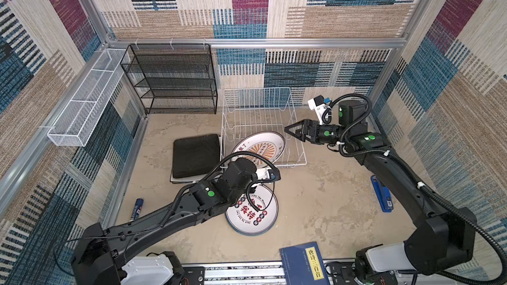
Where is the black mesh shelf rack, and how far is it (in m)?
(169, 78), 1.114 m
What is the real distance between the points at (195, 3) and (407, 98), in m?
0.92
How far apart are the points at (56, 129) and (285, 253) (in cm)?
79.2
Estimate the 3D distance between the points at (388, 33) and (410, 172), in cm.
70.9
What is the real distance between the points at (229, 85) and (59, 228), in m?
0.84
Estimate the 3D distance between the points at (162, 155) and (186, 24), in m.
0.57
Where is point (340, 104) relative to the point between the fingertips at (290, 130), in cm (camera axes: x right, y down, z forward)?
10.8, -6.9, -13.7
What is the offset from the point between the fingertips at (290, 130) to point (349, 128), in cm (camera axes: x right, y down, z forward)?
12.2, -0.6, -16.6
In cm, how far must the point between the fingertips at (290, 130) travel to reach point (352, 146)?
22.6
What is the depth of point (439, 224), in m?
0.41
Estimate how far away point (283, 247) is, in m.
0.81
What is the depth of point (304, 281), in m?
0.73
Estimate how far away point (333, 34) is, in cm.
96.0
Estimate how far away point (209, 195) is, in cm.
53.9
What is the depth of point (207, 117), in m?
1.24
